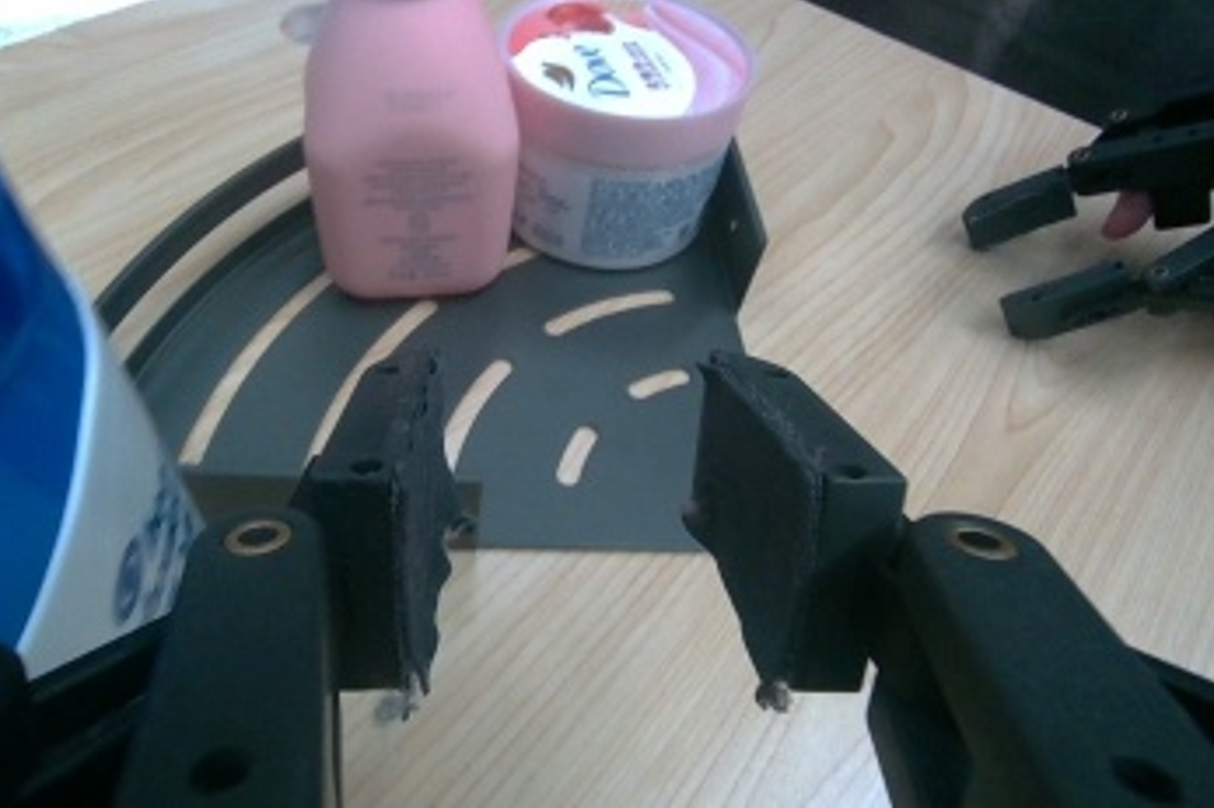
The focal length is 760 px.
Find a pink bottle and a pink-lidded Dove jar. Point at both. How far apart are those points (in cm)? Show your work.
Pink bottle: pixel (407, 113), depth ≈ 22.6 cm
Pink-lidded Dove jar: pixel (631, 68), depth ≈ 27.4 cm
Offset in the image plane ≈ 8.2 cm
Depth offset = 27.4 − 22.6 = 4.8 cm
Distance = √(offset in the image plane² + depth offset²) = √(8.2² + 4.8²) = 9.5 cm
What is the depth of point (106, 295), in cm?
23.1
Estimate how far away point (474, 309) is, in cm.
29.2
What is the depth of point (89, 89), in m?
0.37
